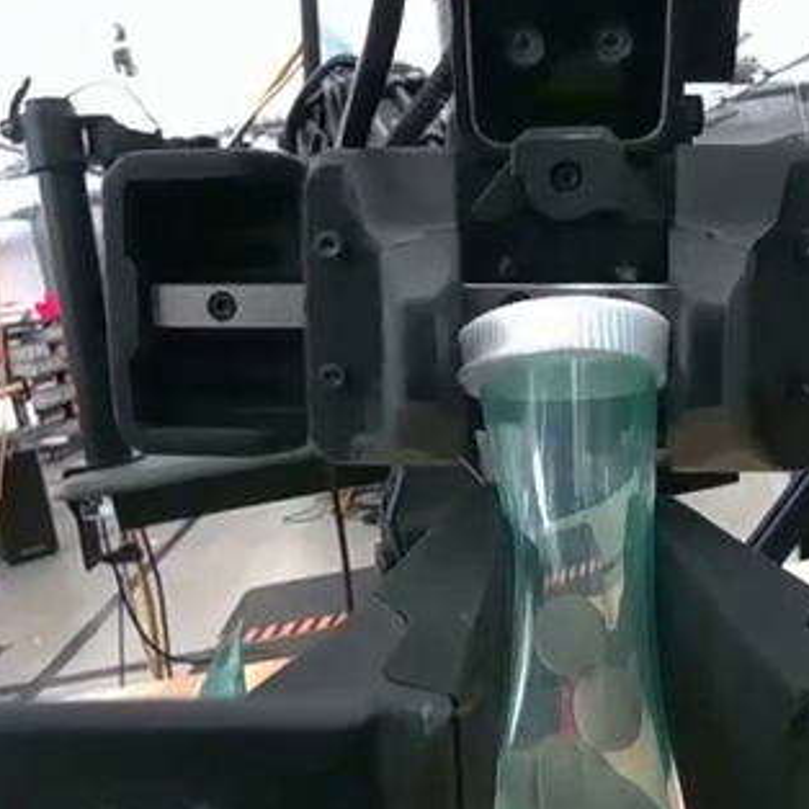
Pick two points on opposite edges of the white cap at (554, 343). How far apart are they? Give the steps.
Actual span ~ 2.4 cm
Edges: (463, 348), (669, 339)
Apparent span = sqrt((669 - 463)**2 + (348 - 339)**2) = 206 px
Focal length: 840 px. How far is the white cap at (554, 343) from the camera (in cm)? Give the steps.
Distance from the camera = focal length * actual span / apparent span = 840 * 2.4 / 206 = 9.8 cm
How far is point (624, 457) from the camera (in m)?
0.091
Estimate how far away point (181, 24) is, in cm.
380.3
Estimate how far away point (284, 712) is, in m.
0.035
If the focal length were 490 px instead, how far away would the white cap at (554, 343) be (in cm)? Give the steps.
Distance from the camera = focal length * actual span / apparent span = 490 * 2.4 / 206 = 5.7 cm
